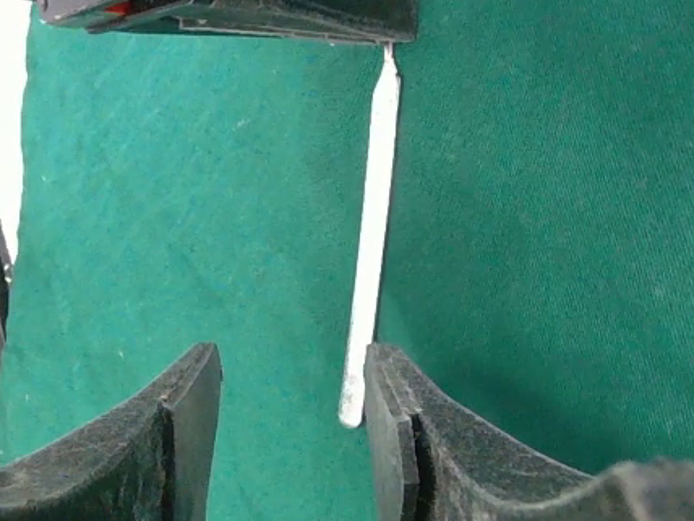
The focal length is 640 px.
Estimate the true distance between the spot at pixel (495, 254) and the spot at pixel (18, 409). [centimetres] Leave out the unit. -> 29.9
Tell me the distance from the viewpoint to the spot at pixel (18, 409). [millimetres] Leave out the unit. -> 347
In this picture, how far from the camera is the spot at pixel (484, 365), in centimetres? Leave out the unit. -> 16.6
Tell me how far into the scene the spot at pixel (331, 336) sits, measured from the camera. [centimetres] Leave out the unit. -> 20.0
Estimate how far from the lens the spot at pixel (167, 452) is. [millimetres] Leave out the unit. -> 91
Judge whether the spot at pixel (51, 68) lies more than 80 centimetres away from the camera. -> No.
